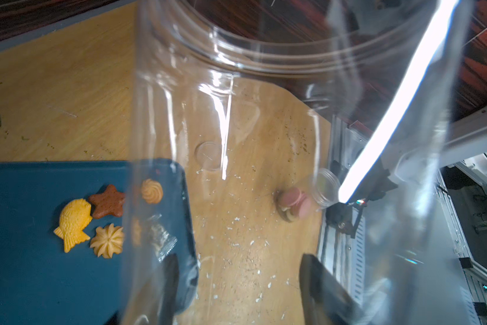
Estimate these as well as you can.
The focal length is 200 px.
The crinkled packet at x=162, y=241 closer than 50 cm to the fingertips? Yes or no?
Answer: yes
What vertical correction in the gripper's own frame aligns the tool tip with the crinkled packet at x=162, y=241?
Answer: down by 17.6 cm
